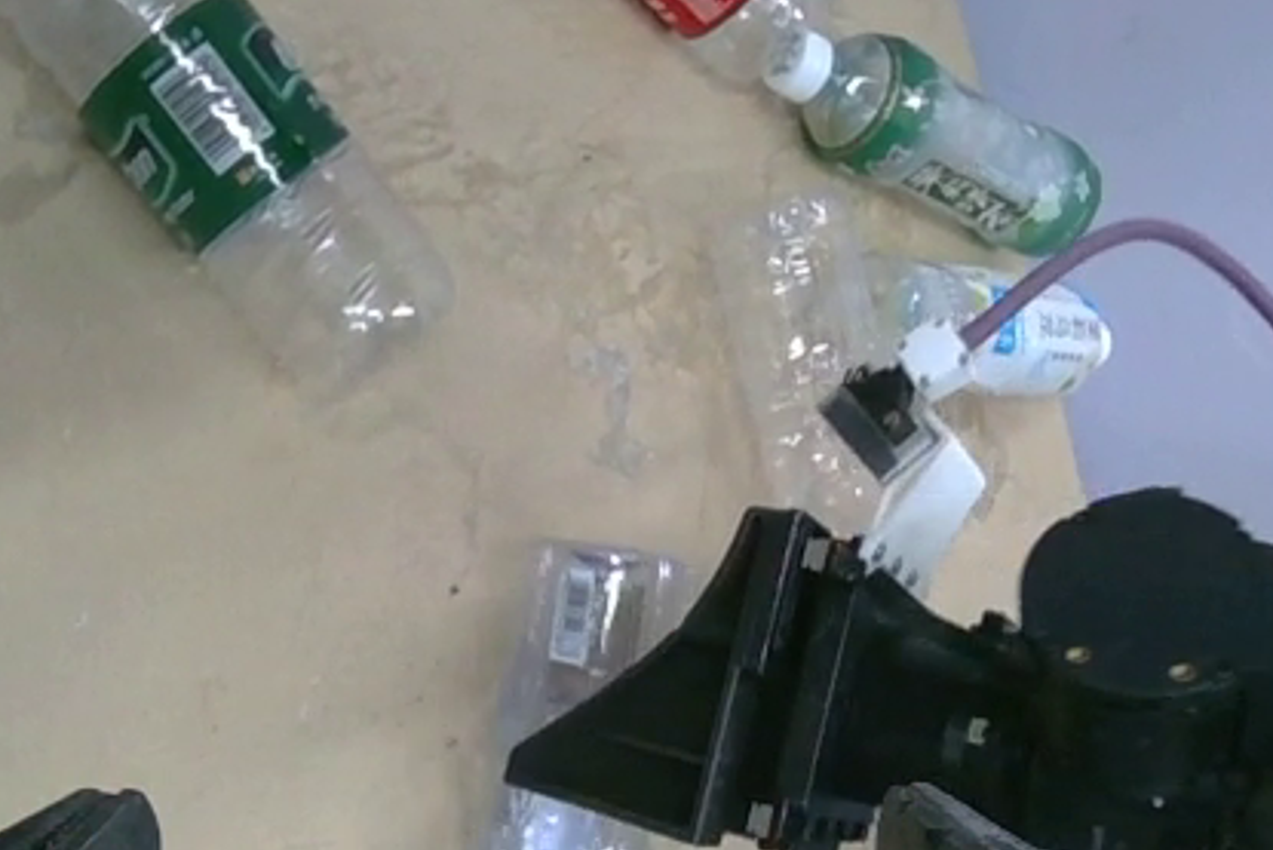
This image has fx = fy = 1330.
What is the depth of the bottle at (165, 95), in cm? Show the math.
True size ≈ 6.5 cm
Endpoints: (95, 148), (265, 21)
Size in the image = √((265 - 95)² + (148 - 21)²) = 212 px
Depth = focal length × true size / size in the image = 1330 × 6.5 / 212 = 40.8 cm
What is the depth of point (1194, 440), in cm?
77.9
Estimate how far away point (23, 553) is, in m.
0.40
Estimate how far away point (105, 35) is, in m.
0.39
